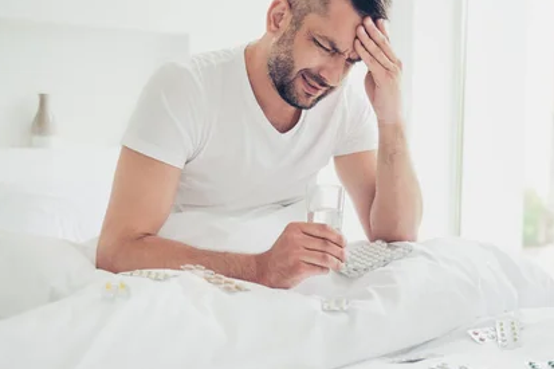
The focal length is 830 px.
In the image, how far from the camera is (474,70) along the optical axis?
4181 mm

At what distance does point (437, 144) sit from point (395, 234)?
89.9 inches

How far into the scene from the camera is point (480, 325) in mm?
1371

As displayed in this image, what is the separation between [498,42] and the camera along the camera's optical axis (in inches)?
164

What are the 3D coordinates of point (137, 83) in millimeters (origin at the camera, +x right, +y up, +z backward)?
(-595, 430, -3551)

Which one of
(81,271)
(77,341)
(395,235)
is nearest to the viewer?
(77,341)

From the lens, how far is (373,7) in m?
1.83

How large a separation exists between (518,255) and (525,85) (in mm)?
2796

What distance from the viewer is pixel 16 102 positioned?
3.31m

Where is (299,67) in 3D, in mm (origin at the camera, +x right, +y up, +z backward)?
(51, 259, -1837)

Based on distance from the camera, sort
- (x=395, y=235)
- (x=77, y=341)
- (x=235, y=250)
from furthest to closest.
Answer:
(x=395, y=235), (x=235, y=250), (x=77, y=341)

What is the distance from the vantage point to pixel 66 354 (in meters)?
1.01

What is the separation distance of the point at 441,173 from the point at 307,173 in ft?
7.72

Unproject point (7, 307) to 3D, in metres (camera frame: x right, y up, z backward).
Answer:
(-0.42, -0.19, -1.29)

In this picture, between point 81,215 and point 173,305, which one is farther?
point 81,215

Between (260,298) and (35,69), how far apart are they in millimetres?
2411

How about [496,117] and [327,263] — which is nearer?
[327,263]

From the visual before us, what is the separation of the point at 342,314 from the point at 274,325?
0.12 metres

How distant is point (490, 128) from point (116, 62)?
190cm

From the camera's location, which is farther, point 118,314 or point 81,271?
point 81,271

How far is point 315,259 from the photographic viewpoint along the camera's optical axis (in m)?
1.41

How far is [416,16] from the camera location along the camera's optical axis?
4073mm

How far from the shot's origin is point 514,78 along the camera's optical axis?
4182 mm
